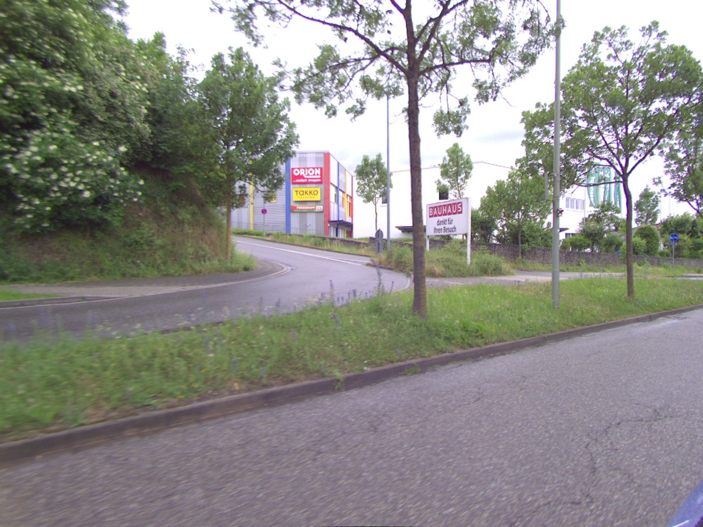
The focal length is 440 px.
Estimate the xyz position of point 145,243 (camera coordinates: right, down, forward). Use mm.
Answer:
(-6659, -617, 14416)

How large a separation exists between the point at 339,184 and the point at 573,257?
33.7 meters

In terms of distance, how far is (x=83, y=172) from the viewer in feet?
40.2

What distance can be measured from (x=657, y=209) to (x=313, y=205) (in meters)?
37.6

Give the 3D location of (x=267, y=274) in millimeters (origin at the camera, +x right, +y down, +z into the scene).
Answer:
(-2948, 360, 15611)

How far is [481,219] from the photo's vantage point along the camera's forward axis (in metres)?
27.9

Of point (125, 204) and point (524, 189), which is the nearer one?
point (125, 204)

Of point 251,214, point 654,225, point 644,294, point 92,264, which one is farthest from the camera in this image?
point 251,214

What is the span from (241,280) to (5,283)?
580cm

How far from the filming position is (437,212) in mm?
20589

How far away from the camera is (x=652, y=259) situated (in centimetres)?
3879

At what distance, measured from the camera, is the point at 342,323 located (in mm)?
6762

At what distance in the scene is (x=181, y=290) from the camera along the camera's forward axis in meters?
11.0

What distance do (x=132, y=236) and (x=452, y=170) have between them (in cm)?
2495

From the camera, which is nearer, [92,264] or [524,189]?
[92,264]

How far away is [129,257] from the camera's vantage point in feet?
45.6

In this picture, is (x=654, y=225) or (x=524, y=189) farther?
(x=654, y=225)

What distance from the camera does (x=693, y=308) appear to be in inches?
566

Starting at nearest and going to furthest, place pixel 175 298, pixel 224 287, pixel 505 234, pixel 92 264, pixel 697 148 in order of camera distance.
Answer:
pixel 175 298 < pixel 224 287 < pixel 92 264 < pixel 697 148 < pixel 505 234

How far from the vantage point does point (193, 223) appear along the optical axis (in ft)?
53.7

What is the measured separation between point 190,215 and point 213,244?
1454 mm

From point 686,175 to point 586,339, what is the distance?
15.7 m

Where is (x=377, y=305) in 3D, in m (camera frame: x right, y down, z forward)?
(0.47, 0.72, 7.85)
